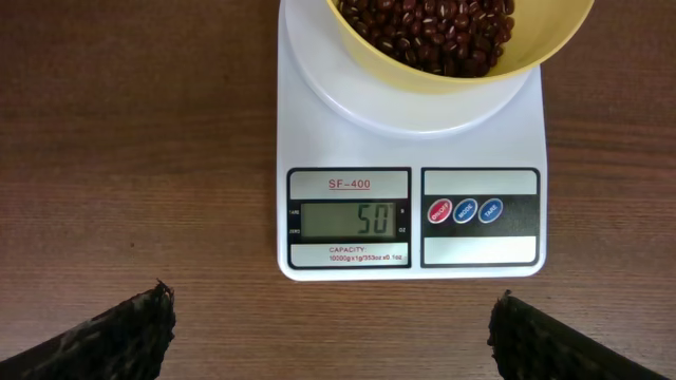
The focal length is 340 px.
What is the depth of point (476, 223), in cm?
19.3
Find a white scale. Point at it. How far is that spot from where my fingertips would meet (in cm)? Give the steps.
Where the fingertips would meet: at (335, 312), depth ≈ 9.5 cm
White scale: at (301, 106), depth ≈ 19.0 cm
Ahead = object depth − fingertip depth = 19.0 − 9.5 = 9.5 cm
Right of the fingertips ≈ -2.0 cm
Down from the fingertips ≈ -8.1 cm
Straight-line distance = √(ahead² + right² + down²) = √(9.5² + (-2.0)² + (-8.1)²) = 12.6 cm
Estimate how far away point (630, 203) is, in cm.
21.6
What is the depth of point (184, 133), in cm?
20.9
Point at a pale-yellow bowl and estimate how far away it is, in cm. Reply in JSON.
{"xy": [454, 82], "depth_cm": 13.2}
